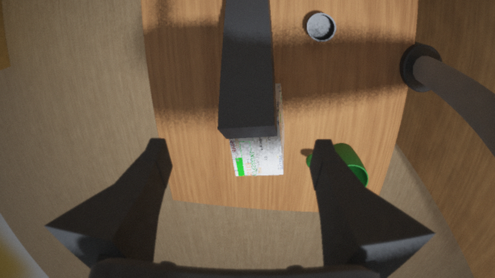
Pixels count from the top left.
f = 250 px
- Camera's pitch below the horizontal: 61 deg
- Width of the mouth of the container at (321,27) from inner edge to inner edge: 4.1 centimetres
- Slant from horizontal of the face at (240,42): 45 deg
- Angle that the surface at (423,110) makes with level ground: 90 deg
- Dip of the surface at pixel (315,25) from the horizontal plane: 0 deg
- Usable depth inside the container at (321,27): 2.9 centimetres
